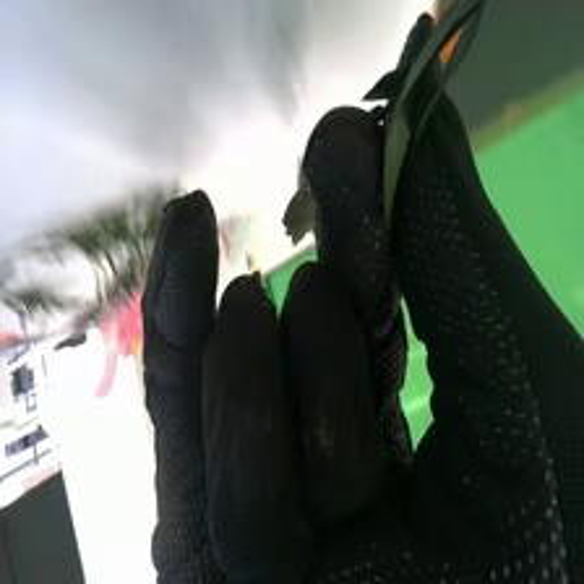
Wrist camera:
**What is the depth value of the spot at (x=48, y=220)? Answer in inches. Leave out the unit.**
4.9

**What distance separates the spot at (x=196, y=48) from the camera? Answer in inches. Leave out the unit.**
3.6

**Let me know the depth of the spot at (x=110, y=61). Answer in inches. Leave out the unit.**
3.2

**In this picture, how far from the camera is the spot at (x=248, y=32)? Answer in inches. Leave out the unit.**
3.7

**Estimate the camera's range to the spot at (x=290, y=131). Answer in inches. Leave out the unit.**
6.1

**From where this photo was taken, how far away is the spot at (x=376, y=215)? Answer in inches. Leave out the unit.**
2.8

